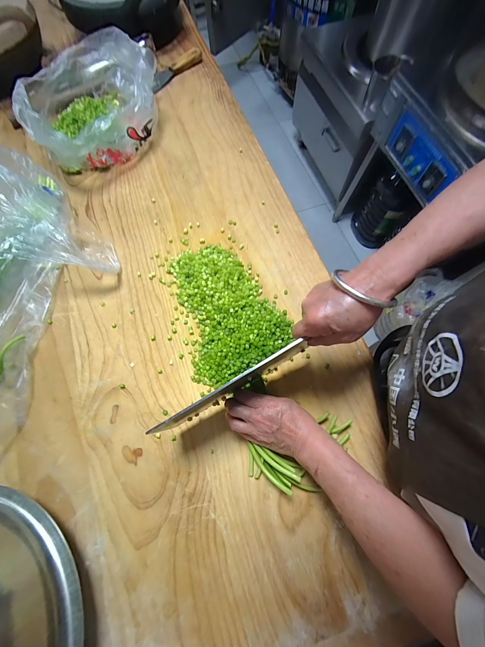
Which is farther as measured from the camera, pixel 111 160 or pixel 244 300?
pixel 111 160

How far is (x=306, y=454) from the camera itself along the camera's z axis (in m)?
0.305

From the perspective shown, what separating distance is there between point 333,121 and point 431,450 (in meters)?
1.529

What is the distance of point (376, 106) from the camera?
1.104 m

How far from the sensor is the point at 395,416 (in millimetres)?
281

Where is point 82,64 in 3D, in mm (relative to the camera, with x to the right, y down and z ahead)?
(-364, -581, 603)

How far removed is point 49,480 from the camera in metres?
0.350

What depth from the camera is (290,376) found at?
40.4 cm

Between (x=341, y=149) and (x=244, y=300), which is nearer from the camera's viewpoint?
(x=244, y=300)

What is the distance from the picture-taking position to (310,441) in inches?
12.26

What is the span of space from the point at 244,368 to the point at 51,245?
0.363 meters

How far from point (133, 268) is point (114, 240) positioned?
0.272 feet

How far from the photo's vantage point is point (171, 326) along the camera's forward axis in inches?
17.30

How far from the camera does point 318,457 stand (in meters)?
0.297

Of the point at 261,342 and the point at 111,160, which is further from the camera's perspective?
the point at 111,160

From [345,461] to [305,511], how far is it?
0.376 feet

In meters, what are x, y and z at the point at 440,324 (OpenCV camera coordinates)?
(0.182, 0.003, 0.239)

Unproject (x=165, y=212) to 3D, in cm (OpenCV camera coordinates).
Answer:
(-16.2, -22.6, 53.9)

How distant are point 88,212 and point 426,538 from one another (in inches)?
28.70

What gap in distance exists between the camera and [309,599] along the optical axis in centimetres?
29.9

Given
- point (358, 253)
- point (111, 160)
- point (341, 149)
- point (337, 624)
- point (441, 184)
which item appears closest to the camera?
point (337, 624)

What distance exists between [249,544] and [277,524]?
46 mm

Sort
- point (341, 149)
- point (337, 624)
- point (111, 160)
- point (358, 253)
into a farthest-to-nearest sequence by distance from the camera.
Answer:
point (358, 253), point (341, 149), point (111, 160), point (337, 624)
